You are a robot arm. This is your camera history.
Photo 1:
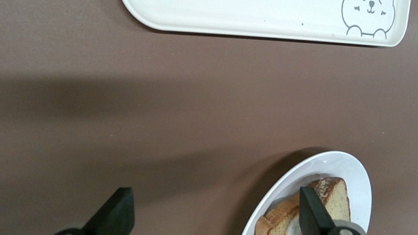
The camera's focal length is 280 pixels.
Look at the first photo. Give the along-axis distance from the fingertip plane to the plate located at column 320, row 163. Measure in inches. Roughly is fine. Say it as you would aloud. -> Six inches
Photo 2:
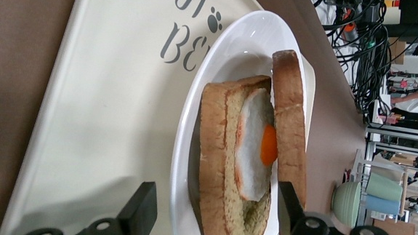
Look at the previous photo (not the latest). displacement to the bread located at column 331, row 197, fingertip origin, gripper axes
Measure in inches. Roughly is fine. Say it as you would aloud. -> Right by four inches, down by two inches, forward by five inches
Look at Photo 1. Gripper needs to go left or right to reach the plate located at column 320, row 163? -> Right
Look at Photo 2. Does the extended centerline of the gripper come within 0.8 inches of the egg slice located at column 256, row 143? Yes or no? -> No
